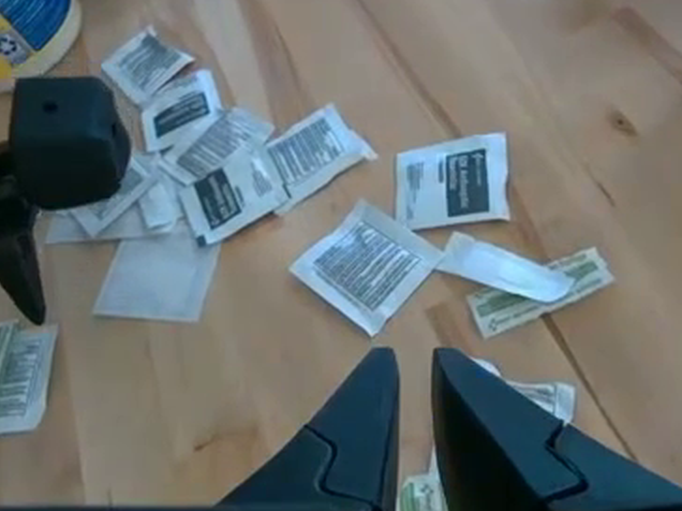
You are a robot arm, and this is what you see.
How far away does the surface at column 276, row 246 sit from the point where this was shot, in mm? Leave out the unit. 318
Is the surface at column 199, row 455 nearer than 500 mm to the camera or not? yes
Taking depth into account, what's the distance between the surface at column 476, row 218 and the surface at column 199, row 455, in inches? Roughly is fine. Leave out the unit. 7
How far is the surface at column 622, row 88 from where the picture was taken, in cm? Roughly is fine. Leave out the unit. 30
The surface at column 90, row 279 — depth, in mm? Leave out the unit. 345
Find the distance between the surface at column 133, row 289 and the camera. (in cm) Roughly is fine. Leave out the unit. 33
